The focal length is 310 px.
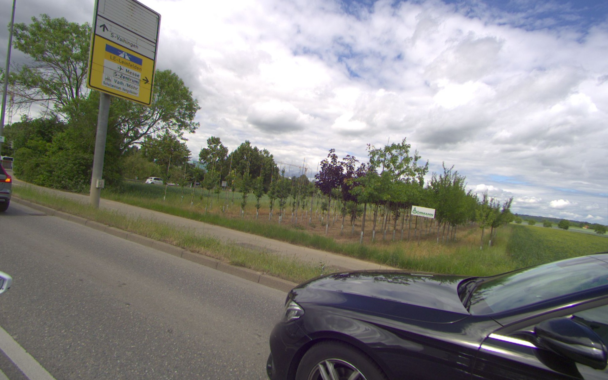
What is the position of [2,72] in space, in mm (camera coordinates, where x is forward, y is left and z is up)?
(20533, 19929, 7945)

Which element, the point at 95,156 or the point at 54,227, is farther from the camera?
the point at 95,156

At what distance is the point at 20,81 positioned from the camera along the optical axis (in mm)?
20531

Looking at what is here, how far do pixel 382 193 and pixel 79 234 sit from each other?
14265 mm

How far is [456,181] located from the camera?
19.9 metres

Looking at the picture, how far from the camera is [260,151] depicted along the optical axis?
78653mm

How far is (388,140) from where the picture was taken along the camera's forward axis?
669 inches

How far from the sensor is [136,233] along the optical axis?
24.6 ft

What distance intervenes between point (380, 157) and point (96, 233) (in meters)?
13.2

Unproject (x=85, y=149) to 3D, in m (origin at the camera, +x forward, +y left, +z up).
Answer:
(25.26, 17.81, 3.82)

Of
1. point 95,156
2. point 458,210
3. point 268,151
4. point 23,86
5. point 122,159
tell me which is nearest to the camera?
point 458,210

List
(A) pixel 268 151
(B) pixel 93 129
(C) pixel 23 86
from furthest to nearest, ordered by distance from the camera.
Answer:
1. (A) pixel 268 151
2. (B) pixel 93 129
3. (C) pixel 23 86

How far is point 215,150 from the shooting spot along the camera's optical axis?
57419 millimetres

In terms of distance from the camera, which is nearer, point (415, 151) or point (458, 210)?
point (458, 210)

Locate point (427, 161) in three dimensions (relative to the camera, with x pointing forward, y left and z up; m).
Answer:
(25.03, -9.80, 2.89)

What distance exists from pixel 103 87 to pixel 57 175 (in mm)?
17126

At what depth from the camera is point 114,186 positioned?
2719 centimetres

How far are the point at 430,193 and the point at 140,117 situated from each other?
23.8 meters

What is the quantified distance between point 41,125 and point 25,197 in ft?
68.7

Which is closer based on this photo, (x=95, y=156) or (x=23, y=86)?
(x=23, y=86)

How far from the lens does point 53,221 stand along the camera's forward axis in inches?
337

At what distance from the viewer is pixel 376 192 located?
637 inches

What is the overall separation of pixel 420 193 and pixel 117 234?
673 inches
